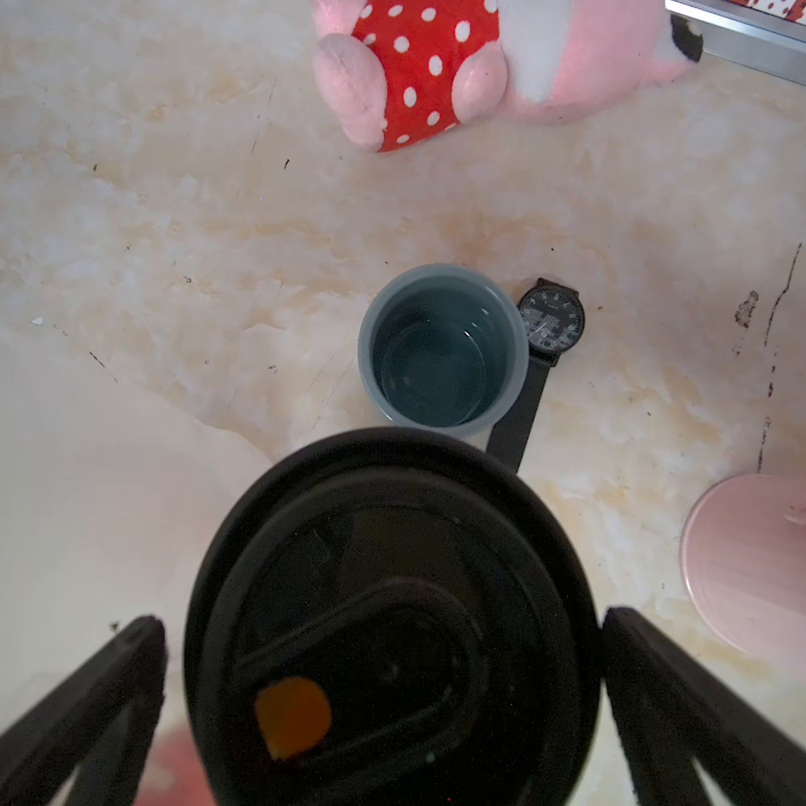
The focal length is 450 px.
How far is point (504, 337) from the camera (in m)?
0.21
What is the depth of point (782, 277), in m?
0.27
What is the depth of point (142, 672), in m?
0.09
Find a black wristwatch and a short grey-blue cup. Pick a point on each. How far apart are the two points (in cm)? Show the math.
Black wristwatch: pixel (552, 326), depth ~ 26.8 cm
Short grey-blue cup: pixel (442, 349), depth ~ 26.5 cm
Offset across the image ~ 6.7 cm
Depth offset = 26.8 - 26.5 = 0.3 cm
Distance = sqrt(offset across the image**2 + depth offset**2) = sqrt(6.7**2 + 0.3**2) = 6.7 cm
